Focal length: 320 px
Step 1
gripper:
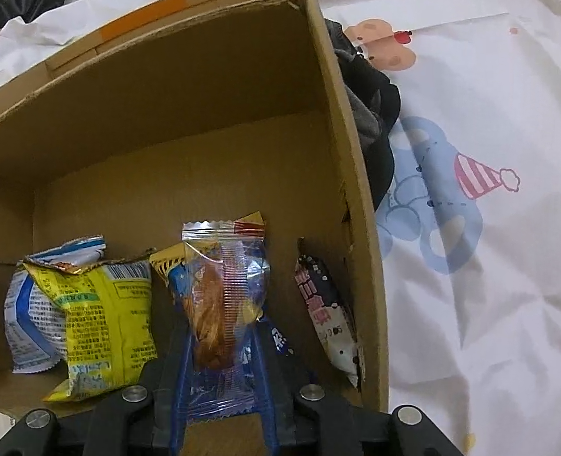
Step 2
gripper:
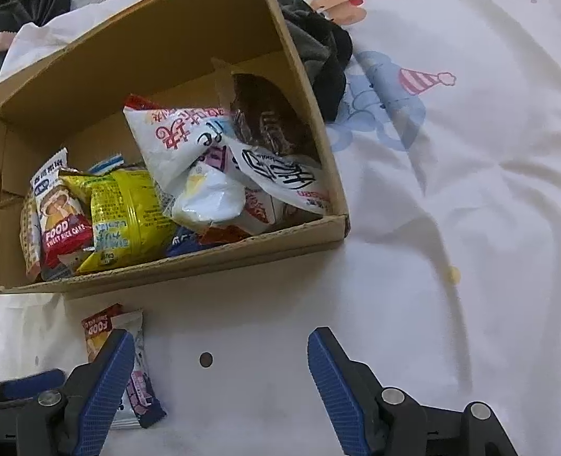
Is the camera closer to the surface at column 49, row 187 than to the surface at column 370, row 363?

nope

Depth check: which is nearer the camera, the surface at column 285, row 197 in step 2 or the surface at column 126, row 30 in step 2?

It looks like the surface at column 285, row 197 in step 2 is nearer.

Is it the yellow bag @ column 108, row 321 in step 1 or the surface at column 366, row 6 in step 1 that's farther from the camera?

The surface at column 366, row 6 in step 1, by depth.

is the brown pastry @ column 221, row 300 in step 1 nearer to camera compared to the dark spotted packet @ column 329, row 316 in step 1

yep

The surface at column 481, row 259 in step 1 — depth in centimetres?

It's about 17.4 centimetres away.

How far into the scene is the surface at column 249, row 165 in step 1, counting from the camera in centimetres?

Roughly 20.9 centimetres from the viewpoint.

